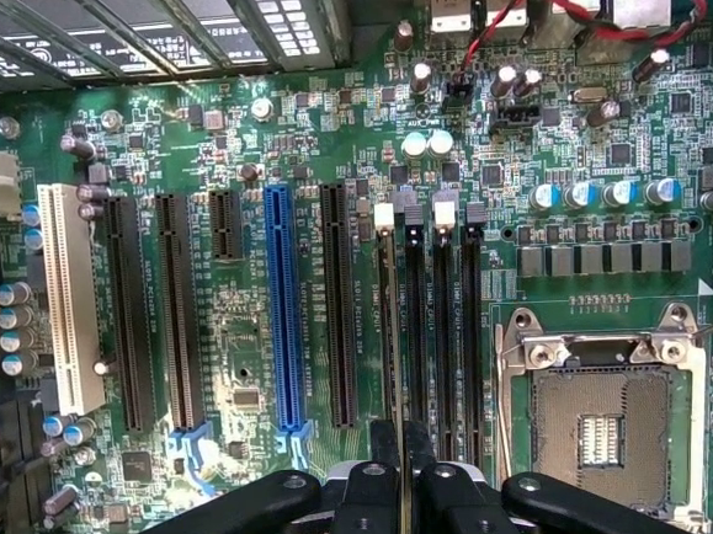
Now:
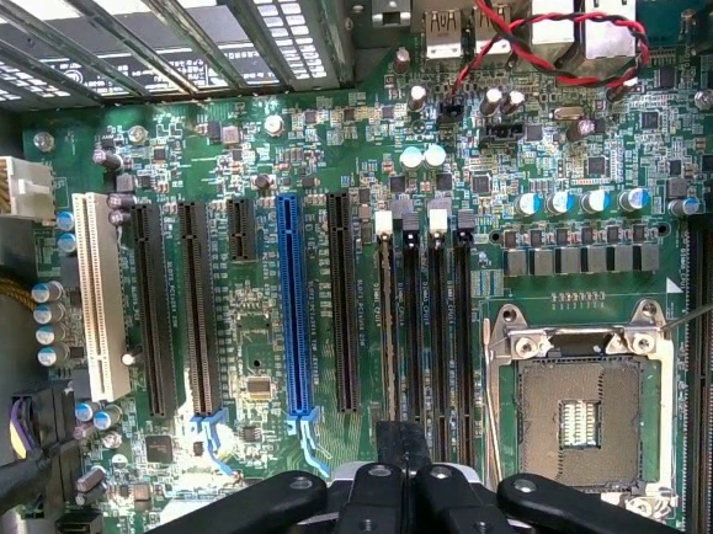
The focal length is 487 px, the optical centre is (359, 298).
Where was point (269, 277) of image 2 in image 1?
[256, 278]
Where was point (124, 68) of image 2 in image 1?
[97, 46]
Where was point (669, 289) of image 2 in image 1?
[701, 291]
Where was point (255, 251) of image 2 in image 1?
[241, 249]
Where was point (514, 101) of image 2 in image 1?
[529, 80]
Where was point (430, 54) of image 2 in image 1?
[435, 28]
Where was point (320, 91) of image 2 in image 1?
[314, 71]
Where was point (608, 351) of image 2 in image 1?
[633, 360]
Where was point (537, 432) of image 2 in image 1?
[553, 449]
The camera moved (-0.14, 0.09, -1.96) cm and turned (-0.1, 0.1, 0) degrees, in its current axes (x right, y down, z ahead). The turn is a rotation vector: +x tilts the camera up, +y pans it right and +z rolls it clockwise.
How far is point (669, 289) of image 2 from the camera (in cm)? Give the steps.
Same point in image 1: (701, 291)
Lens distortion: small
Corrected for the turn = (701, 291) rotated by (0.1, -0.1, 0) degrees = (700, 290)
Shift in x = 700 - 669 = 31 px
Pixels from centre = 700 - 359 = 341 px
Depth = (focal length × move right - pixels from centre × move ahead) / shift = (487 × (-0.14) - 341 × (-1.96)) / 31 = (-68.18 - (-668.36)) / 31 = 600.18 / 31 = 19.4 cm
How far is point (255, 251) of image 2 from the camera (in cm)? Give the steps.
Same point in image 1: (241, 249)
Lens distortion: small
Corrected for the turn = (241, 249) rotated by (0.1, -0.1, 0) degrees = (240, 248)
Shift in x = 240 - 255 = -15 px
Pixels from centre = 240 - 359 = -119 px
Depth = (focal length × move right - pixels from centre × move ahead) / shift = (487 × (-0.14) - (-119) × (-1.96)) / (-15) = (-68.18 - 233.24) / (-15) = -301.42 / (-15) = 20.1 cm
